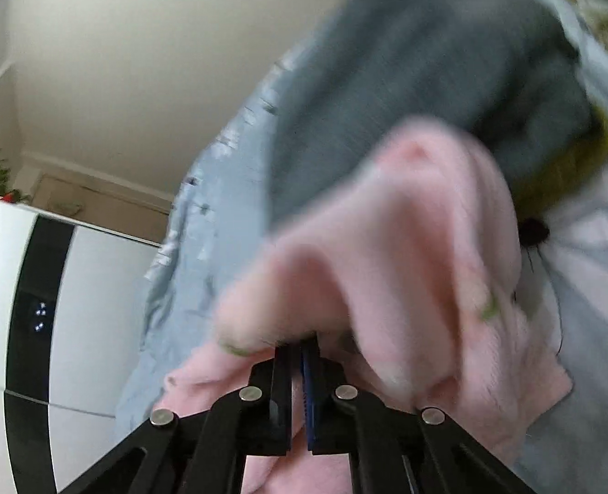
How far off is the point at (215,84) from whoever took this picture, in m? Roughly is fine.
The depth is 1.57 metres.

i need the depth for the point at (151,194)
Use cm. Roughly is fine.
Maybe 263 centimetres.

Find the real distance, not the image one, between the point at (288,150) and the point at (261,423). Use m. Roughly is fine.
Estimated: 0.19 metres.

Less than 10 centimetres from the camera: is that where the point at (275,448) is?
Yes.

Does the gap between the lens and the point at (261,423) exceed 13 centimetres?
No.

